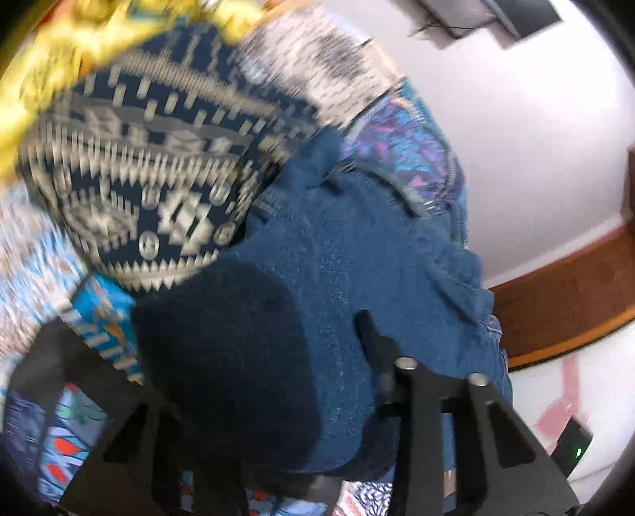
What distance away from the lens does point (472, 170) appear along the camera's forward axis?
1.236 metres

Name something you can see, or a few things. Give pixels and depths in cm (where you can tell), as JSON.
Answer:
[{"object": "denim", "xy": [337, 258]}, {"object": "navy patterned garment", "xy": [139, 178], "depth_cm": 10.7}]

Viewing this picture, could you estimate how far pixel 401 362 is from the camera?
0.242 ft

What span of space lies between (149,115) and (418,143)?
1.401ft

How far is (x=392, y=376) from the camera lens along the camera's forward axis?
0.072m

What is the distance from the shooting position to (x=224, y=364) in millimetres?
71

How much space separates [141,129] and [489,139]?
61.63 inches

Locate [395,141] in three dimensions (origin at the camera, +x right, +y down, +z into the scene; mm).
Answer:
(128, -189, 360)

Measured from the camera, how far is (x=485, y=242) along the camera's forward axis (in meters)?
1.638

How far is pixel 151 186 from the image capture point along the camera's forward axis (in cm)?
11.2

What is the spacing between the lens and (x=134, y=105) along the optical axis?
0.325 feet

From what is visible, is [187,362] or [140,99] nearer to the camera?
[187,362]

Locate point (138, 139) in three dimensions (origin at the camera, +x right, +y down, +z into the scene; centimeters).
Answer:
(-10.9, -7.1, 10.5)

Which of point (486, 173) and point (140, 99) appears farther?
point (486, 173)

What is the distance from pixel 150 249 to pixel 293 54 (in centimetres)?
33.3

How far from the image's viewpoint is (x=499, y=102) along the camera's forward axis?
0.843m

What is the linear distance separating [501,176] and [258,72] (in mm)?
1586

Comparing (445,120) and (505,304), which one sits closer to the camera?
(445,120)
